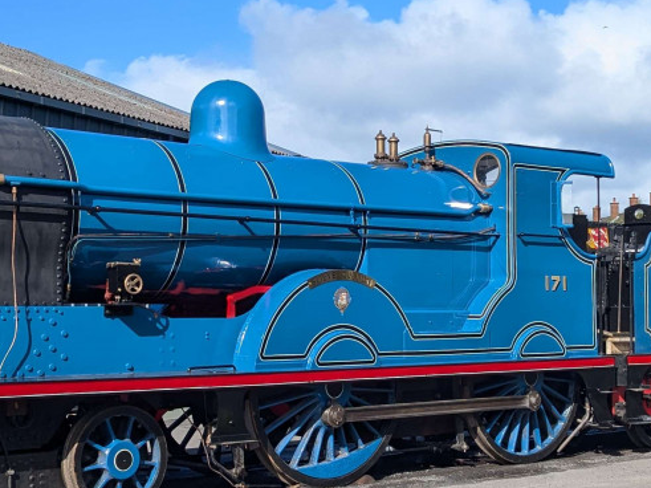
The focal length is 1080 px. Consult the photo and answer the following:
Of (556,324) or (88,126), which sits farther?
(88,126)

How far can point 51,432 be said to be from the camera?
761cm

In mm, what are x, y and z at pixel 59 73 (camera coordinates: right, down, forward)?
(-4907, -3139, 19608)

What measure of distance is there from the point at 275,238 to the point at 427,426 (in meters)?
2.52

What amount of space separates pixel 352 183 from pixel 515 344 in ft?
7.36

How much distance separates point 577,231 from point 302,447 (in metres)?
4.21

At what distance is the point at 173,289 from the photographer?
8.53m

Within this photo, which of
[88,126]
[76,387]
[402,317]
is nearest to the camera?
[76,387]

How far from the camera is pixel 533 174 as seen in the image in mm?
10717

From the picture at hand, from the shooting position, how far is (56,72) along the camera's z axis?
19698 millimetres

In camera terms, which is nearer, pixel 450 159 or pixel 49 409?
pixel 49 409

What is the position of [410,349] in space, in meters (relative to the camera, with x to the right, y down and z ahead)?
(0.74, 0.93, 9.51)

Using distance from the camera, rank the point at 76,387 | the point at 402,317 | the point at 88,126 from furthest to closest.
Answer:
1. the point at 88,126
2. the point at 402,317
3. the point at 76,387

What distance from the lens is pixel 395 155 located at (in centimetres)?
1097

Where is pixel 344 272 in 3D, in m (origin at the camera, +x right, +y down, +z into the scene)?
(0.15, 0.24, 9.01)

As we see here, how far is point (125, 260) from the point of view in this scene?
8089 millimetres

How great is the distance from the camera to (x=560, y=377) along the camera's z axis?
1122 centimetres

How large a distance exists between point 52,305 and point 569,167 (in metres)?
5.81

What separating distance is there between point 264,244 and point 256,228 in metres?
0.17

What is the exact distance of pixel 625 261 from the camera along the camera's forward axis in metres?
11.7

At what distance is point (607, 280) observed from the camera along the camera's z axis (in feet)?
38.2

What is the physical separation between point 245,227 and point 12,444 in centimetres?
253

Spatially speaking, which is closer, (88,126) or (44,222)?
(44,222)
